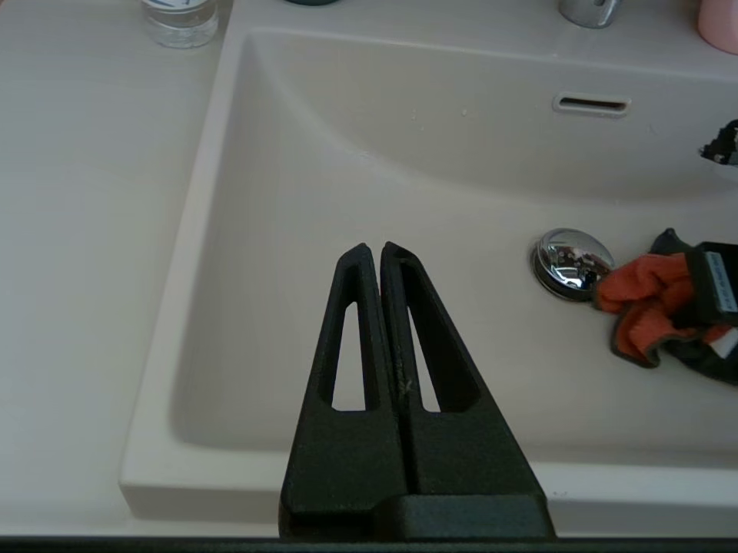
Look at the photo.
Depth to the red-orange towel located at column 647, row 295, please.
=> 0.401m
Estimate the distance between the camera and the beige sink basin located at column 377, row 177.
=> 0.455m
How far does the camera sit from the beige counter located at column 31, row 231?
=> 0.311m
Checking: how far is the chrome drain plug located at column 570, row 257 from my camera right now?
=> 0.442m
